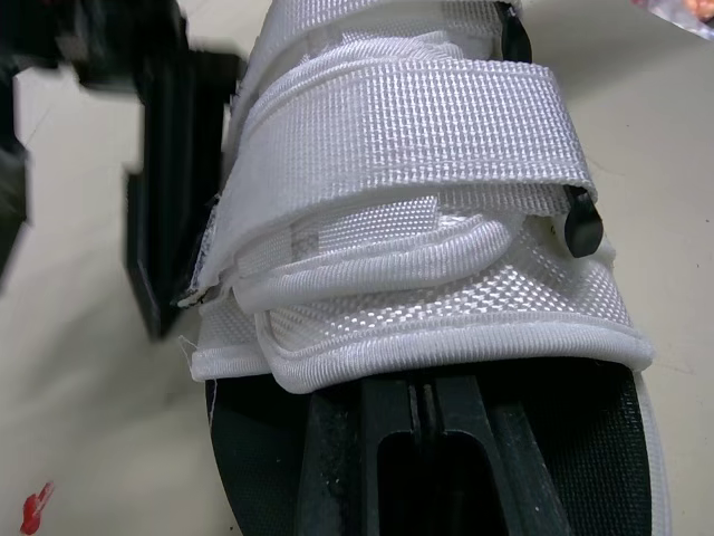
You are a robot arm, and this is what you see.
<question>Looking at this photo, what's the depth of the spot at pixel [160, 274] in cm? Use a full sentence.</question>
<answer>The spot at pixel [160, 274] has a depth from the camera of 11.4 centimetres.</answer>
<question>From the camera, how far is the spot at pixel [377, 169] in cm? Use a full sentence.</question>
<answer>The camera sees the spot at pixel [377, 169] at a depth of 6.9 centimetres.</answer>
<question>depth from camera for the spot at pixel [296, 178]
Measure in cm. Use a full sentence.</question>
<answer>From the viewpoint of this photo, the spot at pixel [296, 178] is 7.3 centimetres away.</answer>
<question>Calculate the distance from the spot at pixel [460, 278] to the spot at pixel [296, 178]. Measure in cm. Use a full sentence.</question>
<answer>The spot at pixel [460, 278] and the spot at pixel [296, 178] are 3.1 centimetres apart.</answer>
<question>what depth is the spot at pixel [460, 278] at
Measure in cm. Use a full sentence.</question>
<answer>The camera is separated from the spot at pixel [460, 278] by 6.5 centimetres.</answer>
